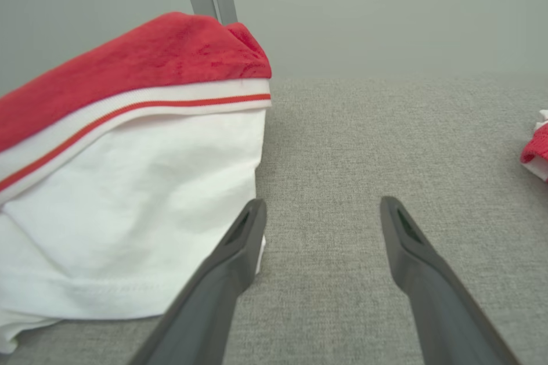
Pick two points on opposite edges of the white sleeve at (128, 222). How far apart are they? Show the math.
Real size ≈ 9.0 cm
Opposite edges: (121, 125), (135, 317)
Size in the image = √((135 − 121)² + (317 − 125)²) = 193 px
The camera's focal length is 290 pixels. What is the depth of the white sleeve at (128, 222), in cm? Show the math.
Depth = focal length × real size ÷ size in the image = 290 × 9.0 ÷ 193 = 13.5 cm
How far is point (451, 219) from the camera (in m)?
0.162
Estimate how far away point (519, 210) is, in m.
0.166
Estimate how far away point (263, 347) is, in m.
0.119
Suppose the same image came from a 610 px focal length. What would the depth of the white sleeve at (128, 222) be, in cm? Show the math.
Depth = focal length × real size ÷ size in the image = 610 × 9.0 ÷ 193 = 28.4 cm
